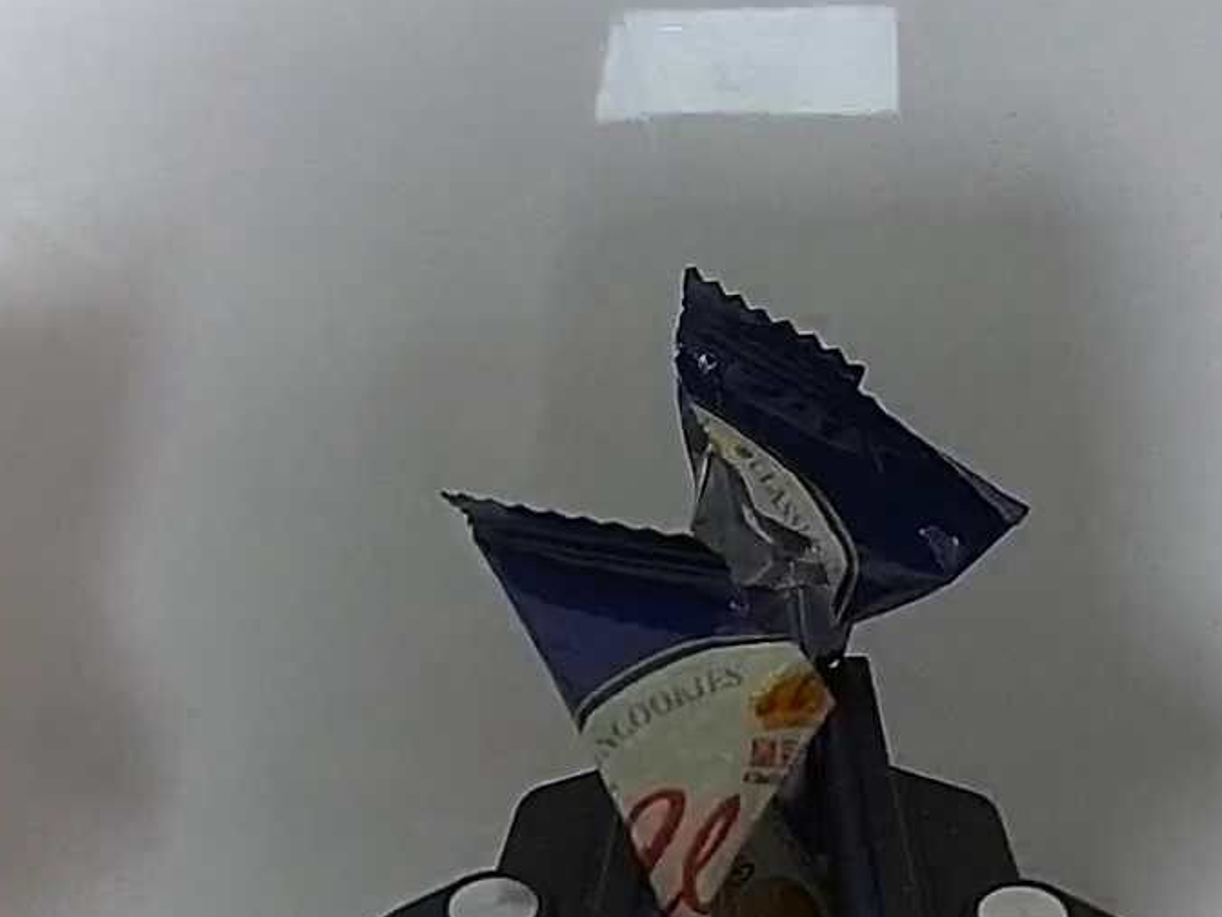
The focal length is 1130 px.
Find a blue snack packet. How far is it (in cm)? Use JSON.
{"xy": [826, 504], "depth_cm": 10.6}
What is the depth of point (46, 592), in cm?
19.6
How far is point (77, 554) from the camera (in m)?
0.198
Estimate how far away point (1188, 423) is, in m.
0.191
